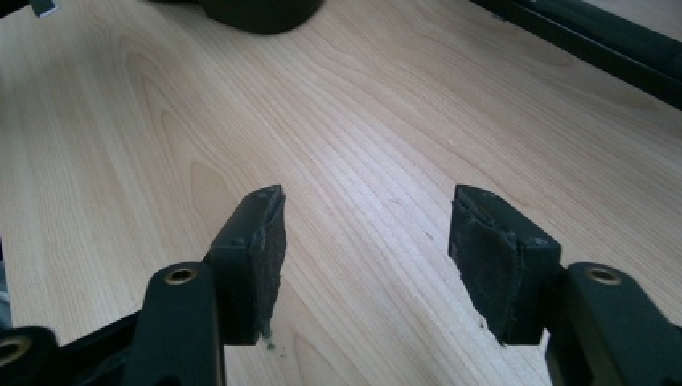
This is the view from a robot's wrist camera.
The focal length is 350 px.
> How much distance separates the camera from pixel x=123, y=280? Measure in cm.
I'd estimate 19.3 centimetres.
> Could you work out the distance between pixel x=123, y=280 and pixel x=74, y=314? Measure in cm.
Just about 2.9 centimetres.
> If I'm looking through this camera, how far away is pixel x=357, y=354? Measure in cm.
Maybe 15.5 centimetres.
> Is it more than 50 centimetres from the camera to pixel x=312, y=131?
No.
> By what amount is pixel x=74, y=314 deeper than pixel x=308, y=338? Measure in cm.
2.6 centimetres, approximately.
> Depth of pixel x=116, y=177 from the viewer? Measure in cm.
Approximately 23.0 centimetres.
